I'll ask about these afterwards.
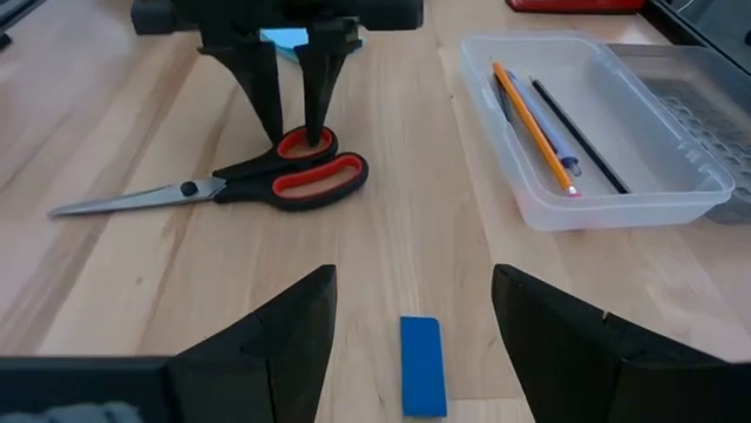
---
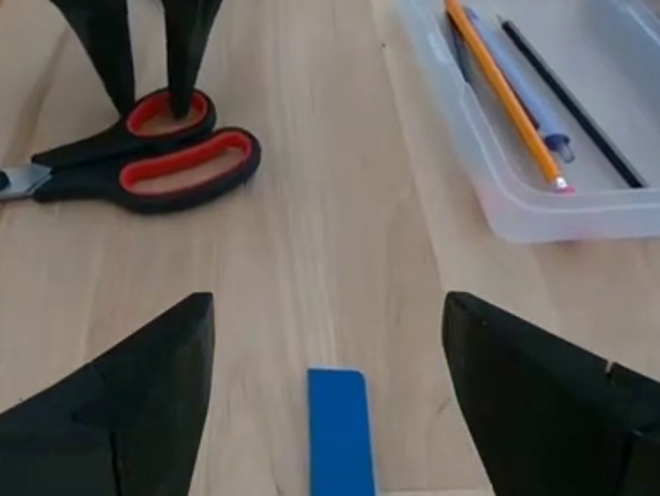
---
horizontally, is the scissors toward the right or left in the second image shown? left
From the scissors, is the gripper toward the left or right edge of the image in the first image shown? right
